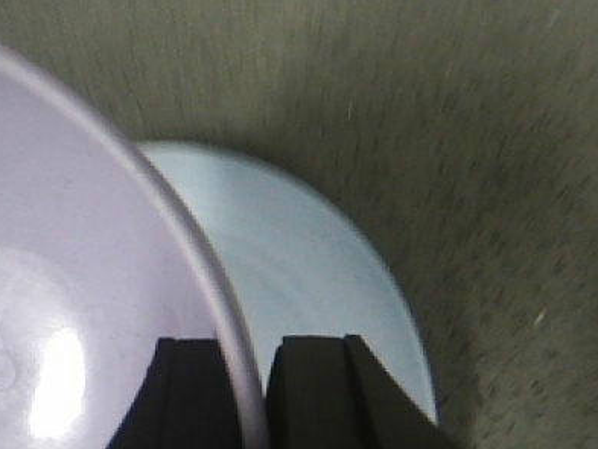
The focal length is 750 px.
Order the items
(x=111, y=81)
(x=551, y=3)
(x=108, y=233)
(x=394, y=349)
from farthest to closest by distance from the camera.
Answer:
(x=111, y=81) > (x=551, y=3) > (x=394, y=349) > (x=108, y=233)

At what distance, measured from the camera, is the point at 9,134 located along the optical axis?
0.132 m

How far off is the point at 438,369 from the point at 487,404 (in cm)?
2.0

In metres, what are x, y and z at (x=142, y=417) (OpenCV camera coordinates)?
(-0.020, 0.024, 0.093)

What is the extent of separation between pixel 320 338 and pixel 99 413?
2.44 inches

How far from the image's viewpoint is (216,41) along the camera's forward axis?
0.337m

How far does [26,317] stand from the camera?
15.3 cm

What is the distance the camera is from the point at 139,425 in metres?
0.091

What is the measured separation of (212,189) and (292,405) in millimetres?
201

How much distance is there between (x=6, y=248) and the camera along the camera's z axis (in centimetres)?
15.1

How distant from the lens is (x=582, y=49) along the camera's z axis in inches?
12.09

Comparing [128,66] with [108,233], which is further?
[128,66]

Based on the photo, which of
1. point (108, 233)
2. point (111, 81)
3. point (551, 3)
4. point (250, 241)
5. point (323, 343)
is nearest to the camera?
point (323, 343)

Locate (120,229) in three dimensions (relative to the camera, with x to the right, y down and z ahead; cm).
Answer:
(-3.4, 0.1, 13.9)

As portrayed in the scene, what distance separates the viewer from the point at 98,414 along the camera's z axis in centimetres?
15.2

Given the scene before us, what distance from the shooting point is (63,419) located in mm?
154

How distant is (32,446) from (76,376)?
1.7 centimetres

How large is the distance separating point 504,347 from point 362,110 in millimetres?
110

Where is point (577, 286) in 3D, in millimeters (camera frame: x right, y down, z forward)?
(100, 22, 277)

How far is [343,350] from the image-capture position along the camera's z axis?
110mm

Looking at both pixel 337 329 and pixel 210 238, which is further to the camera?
pixel 210 238

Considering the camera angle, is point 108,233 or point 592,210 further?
point 592,210
